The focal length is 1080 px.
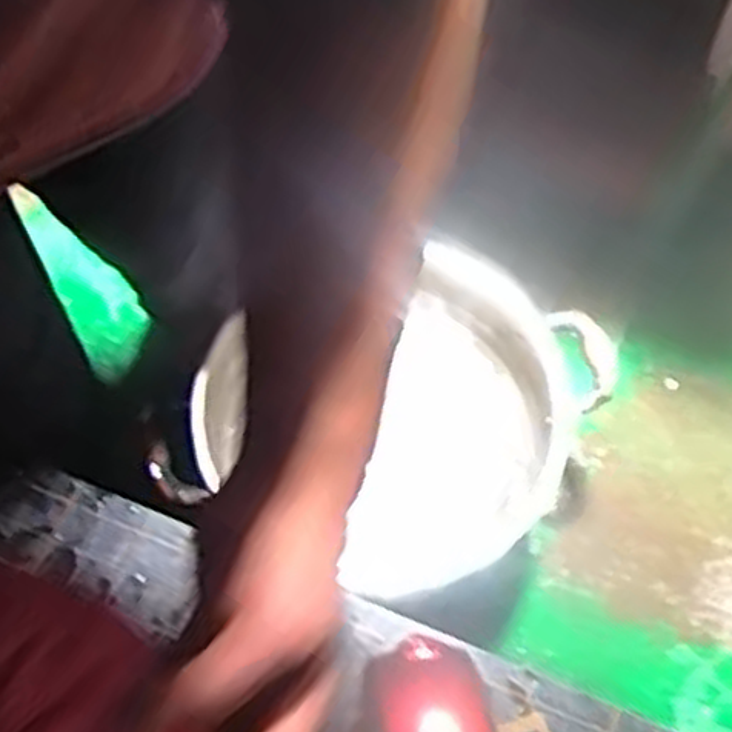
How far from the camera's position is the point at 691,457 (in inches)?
46.17

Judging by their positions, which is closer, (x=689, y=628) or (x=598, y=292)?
(x=689, y=628)

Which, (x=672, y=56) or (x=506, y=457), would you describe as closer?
(x=506, y=457)

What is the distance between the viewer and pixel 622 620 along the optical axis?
3.582 feet

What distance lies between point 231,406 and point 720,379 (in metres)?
0.555

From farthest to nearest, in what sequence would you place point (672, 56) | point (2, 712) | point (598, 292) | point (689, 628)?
point (672, 56) > point (598, 292) > point (689, 628) > point (2, 712)

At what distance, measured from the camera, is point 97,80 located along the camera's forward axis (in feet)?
1.899

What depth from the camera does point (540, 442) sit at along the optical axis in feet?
3.181

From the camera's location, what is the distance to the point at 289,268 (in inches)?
14.72

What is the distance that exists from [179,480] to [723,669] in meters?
0.577

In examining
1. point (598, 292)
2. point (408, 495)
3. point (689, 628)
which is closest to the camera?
point (408, 495)

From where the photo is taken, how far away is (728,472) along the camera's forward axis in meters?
1.167

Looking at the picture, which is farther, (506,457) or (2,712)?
(506,457)

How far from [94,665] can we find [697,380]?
0.968 m

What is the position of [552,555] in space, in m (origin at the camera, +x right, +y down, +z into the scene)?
(0.194, 0.198, 1.121)

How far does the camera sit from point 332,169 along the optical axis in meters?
0.367

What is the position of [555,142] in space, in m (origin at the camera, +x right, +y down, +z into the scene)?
(0.214, -0.250, 1.263)

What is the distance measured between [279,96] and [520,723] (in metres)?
0.419

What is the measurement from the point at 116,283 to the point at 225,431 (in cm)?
34.5

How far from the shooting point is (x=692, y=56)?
4.699 ft

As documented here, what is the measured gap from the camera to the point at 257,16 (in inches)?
14.06

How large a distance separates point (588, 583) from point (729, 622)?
5.76 inches

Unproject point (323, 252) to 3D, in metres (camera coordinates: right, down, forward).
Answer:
(-0.014, -0.038, 0.369)
